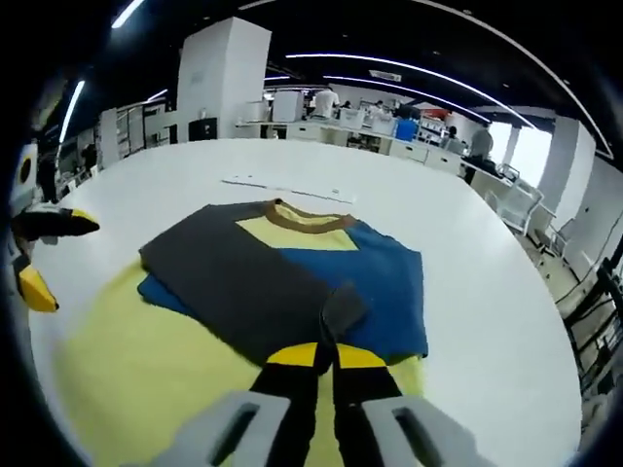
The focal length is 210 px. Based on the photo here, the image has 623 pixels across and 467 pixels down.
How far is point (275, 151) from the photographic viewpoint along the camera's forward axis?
66.8 cm

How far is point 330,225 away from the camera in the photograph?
277 mm

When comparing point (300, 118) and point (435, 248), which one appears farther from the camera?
point (300, 118)

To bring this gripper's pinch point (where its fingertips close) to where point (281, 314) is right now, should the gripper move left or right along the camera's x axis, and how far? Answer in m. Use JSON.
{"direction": "left", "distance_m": 0.045}

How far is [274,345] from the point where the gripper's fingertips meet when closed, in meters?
0.052

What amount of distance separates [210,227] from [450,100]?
23.665ft

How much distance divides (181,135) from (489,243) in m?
3.489

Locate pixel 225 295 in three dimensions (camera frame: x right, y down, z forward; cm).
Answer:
(-8.9, 4.2, 17.0)

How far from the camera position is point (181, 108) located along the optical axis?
1924 mm

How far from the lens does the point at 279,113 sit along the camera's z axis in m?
1.944

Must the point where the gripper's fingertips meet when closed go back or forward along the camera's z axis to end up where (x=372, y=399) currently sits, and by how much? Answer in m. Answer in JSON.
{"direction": "back", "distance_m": 0.069}

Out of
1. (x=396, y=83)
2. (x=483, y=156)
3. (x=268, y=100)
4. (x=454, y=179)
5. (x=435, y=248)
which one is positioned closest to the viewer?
(x=435, y=248)

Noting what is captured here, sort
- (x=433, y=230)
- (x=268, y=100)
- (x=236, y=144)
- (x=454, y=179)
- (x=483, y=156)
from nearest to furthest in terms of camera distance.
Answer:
(x=433, y=230)
(x=454, y=179)
(x=236, y=144)
(x=483, y=156)
(x=268, y=100)

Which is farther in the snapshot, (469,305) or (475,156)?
(475,156)

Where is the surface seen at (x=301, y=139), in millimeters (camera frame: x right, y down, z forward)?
(-230, -1219, 2037)

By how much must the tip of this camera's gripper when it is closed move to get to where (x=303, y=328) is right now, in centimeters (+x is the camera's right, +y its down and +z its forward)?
(-2.6, 0.8, 2.7)

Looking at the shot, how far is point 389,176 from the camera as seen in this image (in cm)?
53.7

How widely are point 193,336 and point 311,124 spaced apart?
90.64 inches

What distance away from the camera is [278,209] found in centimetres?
30.1

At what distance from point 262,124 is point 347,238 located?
7.859 ft

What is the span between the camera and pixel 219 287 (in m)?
0.176

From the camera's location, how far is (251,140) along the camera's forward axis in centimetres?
87.4

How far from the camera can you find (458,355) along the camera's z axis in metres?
0.139

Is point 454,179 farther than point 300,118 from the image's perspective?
No

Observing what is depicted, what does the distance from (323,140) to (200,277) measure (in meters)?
2.350

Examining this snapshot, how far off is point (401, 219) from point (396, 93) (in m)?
6.772

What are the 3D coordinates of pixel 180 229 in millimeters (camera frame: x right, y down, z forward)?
(-199, -29, 238)
